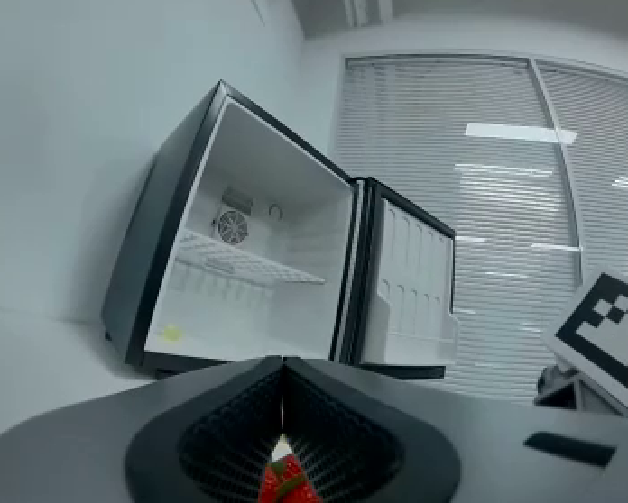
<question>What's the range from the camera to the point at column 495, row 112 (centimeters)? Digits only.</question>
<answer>117.0</answer>
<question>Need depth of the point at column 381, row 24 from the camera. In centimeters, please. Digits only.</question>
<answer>143.9</answer>
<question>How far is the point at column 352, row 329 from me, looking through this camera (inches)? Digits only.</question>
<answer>22.7</answer>
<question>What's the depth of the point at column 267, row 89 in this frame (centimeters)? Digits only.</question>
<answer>114.5</answer>
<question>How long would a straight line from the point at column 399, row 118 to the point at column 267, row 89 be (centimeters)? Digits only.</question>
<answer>68.6</answer>
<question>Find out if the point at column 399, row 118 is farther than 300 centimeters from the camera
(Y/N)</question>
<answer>N.</answer>
